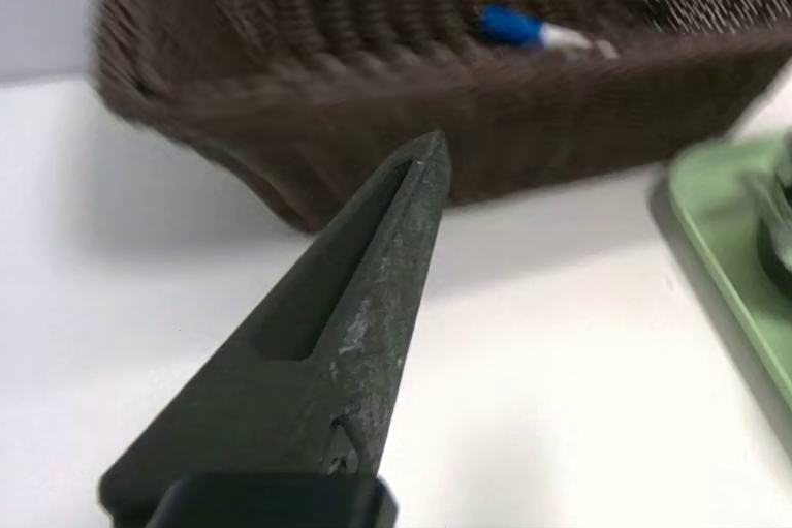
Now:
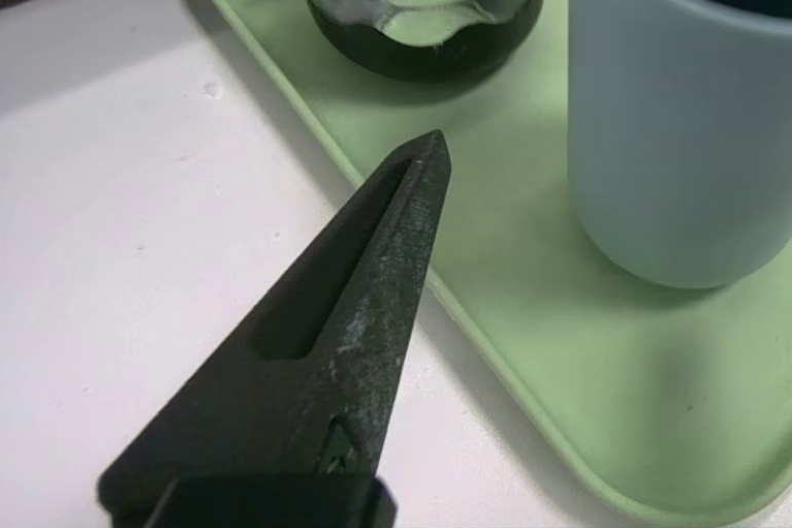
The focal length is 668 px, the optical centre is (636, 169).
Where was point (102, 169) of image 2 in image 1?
[606, 325]
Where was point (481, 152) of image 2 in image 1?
out of view
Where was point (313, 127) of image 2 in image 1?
[752, 333]
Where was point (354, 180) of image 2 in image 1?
[783, 384]
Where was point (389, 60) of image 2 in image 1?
out of view
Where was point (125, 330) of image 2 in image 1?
[624, 451]
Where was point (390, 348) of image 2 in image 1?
on the gripper
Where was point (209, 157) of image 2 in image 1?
[672, 334]
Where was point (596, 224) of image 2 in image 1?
out of view
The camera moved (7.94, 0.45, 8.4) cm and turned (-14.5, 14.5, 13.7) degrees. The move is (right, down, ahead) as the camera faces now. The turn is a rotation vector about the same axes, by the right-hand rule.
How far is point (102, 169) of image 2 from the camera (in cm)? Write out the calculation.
In image 1: (606, 325)
Lens distortion: small
Corrected for the turn = (606, 325) rotated by (14.5, -14.5, -13.7) degrees = (454, 180)
Disparity in x = 454 - 102 = 352 px
Pixels from centre = 454 - 636 = -182 px
Depth = (focal length * move right - pixels from centre * move ahead) / disparity = (668 * 7.94 - (-182) * 8.4) / 352 = (5303.92 - (-1528.8)) / 352 = 6832.72 / 352 = 19.4 cm
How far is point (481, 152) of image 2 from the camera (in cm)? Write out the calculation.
In image 1: out of view, so can't triangulate
Depth by eye: about 20.8 cm
